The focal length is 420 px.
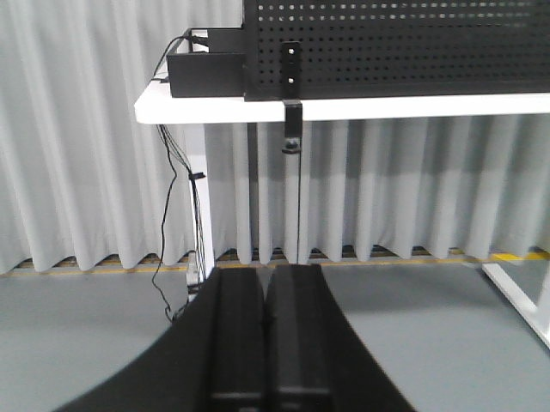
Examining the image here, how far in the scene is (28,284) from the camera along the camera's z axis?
5.228ft

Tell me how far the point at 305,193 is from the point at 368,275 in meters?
0.420

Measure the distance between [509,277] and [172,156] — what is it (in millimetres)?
1294

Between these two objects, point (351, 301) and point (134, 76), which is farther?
point (351, 301)

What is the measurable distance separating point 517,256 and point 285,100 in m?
1.486

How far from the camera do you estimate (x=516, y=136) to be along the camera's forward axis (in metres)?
1.523

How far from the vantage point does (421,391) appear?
1.176 metres

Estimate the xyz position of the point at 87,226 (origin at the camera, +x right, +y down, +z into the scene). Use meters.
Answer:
(-0.659, 0.142, 1.578)

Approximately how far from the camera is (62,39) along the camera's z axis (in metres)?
1.304

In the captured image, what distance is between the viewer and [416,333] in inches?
53.91

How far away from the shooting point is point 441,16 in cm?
67.8

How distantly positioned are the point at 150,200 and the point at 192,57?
3.098 feet

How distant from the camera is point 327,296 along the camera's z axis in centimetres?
10.1

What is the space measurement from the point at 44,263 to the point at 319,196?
1056 mm

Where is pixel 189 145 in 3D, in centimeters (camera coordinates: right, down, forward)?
(-17.2, -9.6, 96.1)

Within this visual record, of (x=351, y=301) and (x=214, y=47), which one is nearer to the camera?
(x=214, y=47)

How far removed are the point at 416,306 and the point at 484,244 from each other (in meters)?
0.426

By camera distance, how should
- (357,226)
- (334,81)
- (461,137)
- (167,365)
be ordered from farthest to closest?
(357,226), (461,137), (334,81), (167,365)

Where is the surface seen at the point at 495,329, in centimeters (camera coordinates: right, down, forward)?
(74.2, 45.7, 138.0)

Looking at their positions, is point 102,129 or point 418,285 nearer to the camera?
point 102,129

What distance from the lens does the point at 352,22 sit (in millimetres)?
671

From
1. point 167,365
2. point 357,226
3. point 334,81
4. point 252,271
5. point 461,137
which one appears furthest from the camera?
point 357,226

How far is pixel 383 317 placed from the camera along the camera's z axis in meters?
1.438
